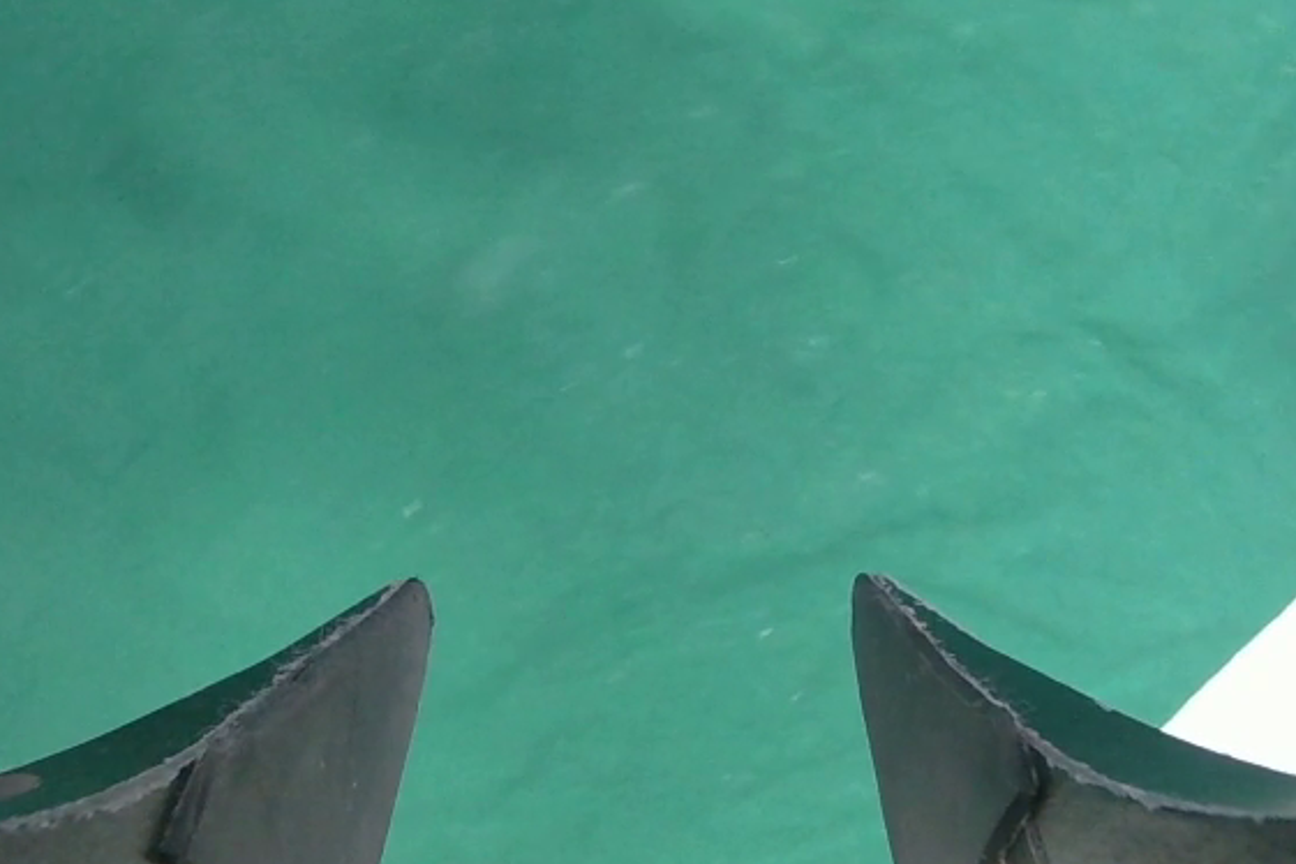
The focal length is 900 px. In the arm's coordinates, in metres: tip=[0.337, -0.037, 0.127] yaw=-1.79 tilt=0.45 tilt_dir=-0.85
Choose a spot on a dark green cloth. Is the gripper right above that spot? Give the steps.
Dark green cloth: pixel (634, 259)
Spot straight below the gripper: (542, 344)
Gap right in the image ≈ 0.025 m
Gap up in the image ≈ 0.021 m
Image right, in the arm's axes = (cos(yaw), sin(yaw)) = (cos(-1.79), sin(-1.79)) = (-0.217, -0.976)
Image up, in the arm's axes = (-sin(yaw), cos(yaw)) = (0.976, -0.217)
Move = gap right × image right + gap up × image up = 0.025 × (-0.217, -0.976) + 0.021 × (0.976, -0.217) = (0.015, -0.029) m
Target = tip + move = (0.337, -0.037) + (0.015, -0.029) = (0.352, -0.066) m
Length of the move = √(0.015² + (-0.029)²) = 0.033 m
Lined up (within 0.02 m)? 0.033 ≥ 0.02, so no
